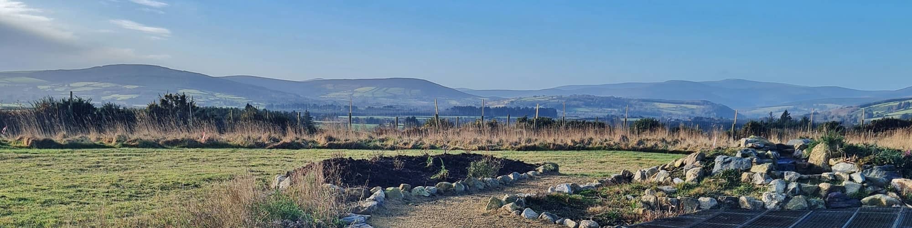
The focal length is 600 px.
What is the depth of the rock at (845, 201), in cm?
630.9
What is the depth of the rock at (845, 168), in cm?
741.0
